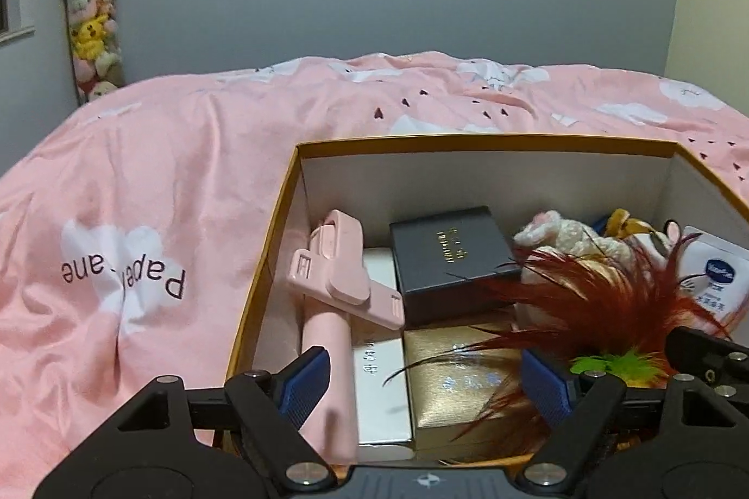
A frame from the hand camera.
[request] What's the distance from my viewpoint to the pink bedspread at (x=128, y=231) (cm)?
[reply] 26.3
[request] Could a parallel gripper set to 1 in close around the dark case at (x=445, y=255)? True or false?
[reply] False
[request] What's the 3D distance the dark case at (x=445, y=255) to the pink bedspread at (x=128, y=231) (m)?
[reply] 0.256
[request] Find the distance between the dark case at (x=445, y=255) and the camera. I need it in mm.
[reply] 257
